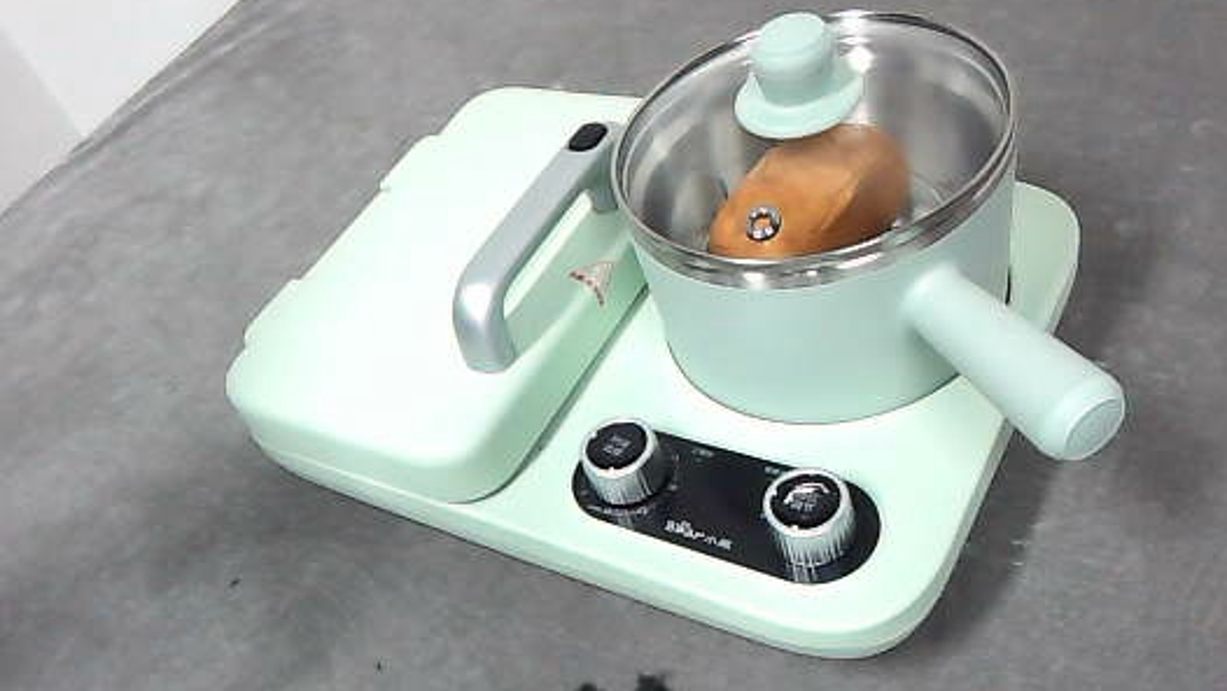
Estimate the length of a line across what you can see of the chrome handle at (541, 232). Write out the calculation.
Real size ≈ 12.9 cm
Endpoints: (462, 354), (613, 124)
Apparent size = √((613 − 462)² + (354 − 124)²) = 275 px
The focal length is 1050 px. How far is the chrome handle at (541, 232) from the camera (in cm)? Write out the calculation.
Depth = focal length × real size / apparent size = 1050 × 12.9 / 275 = 49.3 cm
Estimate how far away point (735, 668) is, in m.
0.442
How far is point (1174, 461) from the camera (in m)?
0.445
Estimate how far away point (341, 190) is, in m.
0.756
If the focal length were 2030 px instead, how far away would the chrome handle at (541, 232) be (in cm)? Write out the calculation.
Depth = focal length × real size / apparent size = 2030 × 12.9 / 275 = 95.2 cm
